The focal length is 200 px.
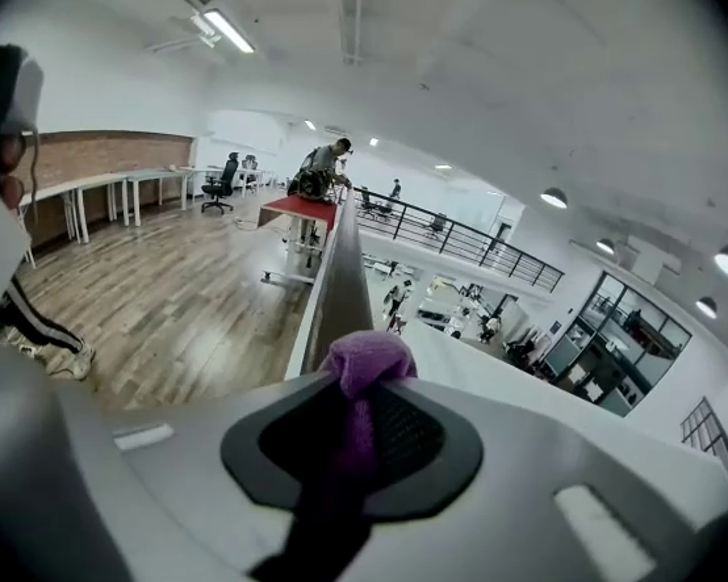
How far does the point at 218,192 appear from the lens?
296.5 centimetres

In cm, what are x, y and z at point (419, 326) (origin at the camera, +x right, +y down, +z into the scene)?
(84.8, 54.4, 293.7)

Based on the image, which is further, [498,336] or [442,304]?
[498,336]

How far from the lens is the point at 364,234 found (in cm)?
401.7

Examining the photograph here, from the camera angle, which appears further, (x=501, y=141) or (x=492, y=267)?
(x=492, y=267)

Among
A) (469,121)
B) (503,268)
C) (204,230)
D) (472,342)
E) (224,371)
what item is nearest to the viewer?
(224,371)

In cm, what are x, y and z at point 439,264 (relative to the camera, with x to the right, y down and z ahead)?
(177.9, -60.3, 444.8)

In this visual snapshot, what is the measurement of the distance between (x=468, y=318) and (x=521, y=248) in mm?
2621

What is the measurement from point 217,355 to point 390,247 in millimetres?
3742

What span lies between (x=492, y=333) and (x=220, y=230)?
8.950 meters

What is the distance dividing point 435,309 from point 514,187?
151.18 inches

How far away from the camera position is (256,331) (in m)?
1.310

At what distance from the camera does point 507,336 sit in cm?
660.7

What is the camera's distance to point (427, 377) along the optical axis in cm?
235.7

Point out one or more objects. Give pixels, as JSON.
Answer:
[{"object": "handrail", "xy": [339, 275]}, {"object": "cloth", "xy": [367, 361]}]

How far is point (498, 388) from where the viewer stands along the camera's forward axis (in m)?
1.375

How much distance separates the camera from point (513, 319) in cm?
653.3

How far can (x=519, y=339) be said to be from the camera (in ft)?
20.101
